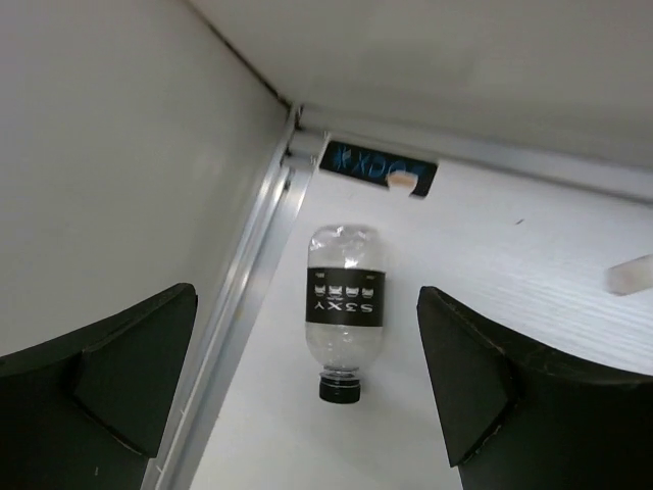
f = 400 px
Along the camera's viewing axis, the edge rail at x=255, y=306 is 41.0 cm out.
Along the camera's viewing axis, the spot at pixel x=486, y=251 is 31.6 cm out.
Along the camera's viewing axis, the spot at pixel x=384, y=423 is 32.3 cm out.
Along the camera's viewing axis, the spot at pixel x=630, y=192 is 28.1 cm out.
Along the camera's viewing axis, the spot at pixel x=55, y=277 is 30.2 cm out.
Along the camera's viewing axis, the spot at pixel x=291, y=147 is 43.8 cm out.
